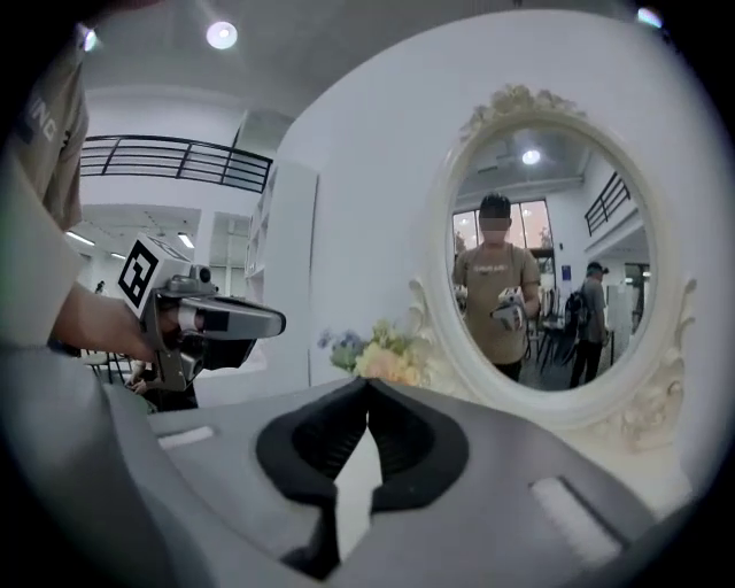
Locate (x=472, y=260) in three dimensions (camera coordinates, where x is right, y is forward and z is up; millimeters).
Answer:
(262, 377, 79)

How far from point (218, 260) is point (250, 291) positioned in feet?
9.02

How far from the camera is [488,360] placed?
32.3 cm

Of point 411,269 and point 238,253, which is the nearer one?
point 411,269

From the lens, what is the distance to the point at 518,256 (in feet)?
1.01

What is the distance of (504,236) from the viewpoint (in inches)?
12.94

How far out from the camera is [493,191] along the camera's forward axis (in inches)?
13.14

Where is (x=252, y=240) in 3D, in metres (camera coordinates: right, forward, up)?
(-0.981, 1.321, 0.455)

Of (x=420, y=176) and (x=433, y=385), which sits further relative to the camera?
(x=420, y=176)

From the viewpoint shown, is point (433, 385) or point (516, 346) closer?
point (516, 346)

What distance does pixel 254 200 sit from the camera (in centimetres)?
240.7

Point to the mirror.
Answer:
(551, 253)

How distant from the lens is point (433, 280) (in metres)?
0.41

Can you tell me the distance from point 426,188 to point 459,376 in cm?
50.8

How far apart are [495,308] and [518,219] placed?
0.705 ft

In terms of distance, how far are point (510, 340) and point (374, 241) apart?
0.50 metres

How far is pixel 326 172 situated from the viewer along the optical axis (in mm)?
914

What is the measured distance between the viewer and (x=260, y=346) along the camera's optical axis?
97.0 centimetres
